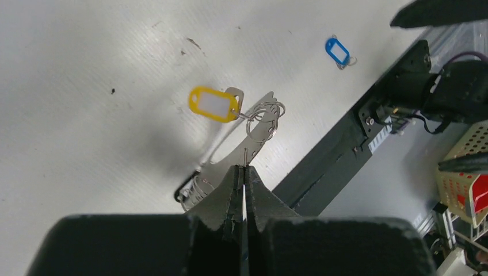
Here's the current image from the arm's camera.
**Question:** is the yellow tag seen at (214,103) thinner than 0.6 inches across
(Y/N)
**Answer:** N.

